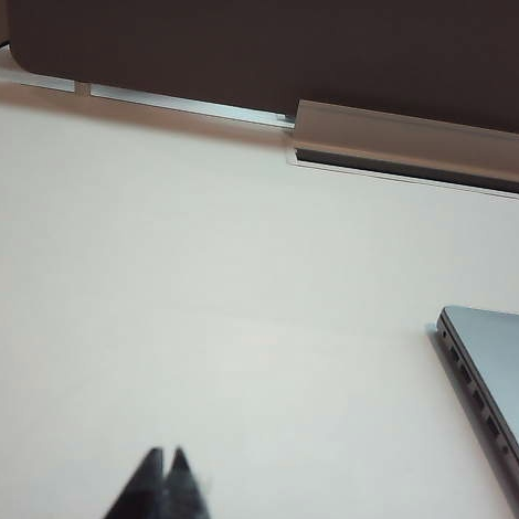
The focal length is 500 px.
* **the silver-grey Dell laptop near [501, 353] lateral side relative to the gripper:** right
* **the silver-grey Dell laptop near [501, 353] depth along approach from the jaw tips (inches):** 8
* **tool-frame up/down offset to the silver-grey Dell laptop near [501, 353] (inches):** down: 5
